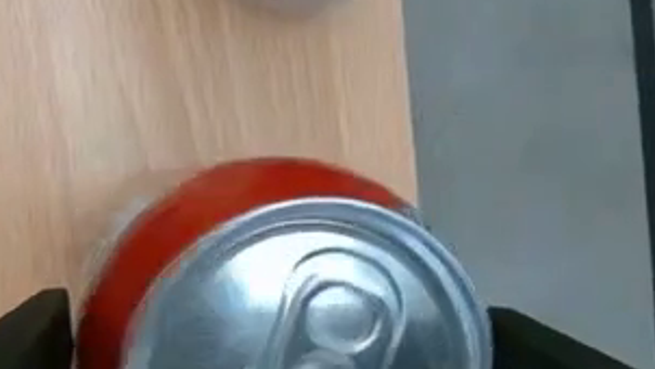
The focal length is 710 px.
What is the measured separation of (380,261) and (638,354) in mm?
1498

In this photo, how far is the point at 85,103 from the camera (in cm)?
19.1

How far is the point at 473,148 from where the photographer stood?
126.0 centimetres

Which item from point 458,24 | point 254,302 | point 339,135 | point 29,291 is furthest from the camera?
point 458,24

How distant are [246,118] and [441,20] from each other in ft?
3.53

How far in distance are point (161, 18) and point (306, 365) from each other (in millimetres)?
144

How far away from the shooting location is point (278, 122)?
8.57 inches

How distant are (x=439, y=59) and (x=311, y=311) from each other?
46.50 inches

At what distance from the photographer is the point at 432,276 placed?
92 millimetres

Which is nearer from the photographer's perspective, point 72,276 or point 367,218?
point 367,218

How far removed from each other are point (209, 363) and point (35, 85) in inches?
5.08

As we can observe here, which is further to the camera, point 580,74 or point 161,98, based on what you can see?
point 580,74

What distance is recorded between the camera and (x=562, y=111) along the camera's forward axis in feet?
4.44

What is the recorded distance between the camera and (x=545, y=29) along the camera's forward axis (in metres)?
1.34

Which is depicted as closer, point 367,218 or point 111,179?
point 367,218

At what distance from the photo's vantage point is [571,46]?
53.75 inches

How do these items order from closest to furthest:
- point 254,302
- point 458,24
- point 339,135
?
point 254,302 < point 339,135 < point 458,24

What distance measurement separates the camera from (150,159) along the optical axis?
0.647 ft

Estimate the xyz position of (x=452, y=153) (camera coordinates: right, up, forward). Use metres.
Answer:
(0.204, 0.051, 1.238)

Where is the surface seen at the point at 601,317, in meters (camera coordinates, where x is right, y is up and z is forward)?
(0.504, -0.251, 1.389)

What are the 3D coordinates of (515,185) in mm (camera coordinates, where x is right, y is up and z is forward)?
(322, -4, 1300)

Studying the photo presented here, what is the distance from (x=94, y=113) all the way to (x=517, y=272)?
1.19 meters

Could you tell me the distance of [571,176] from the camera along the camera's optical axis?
1359mm
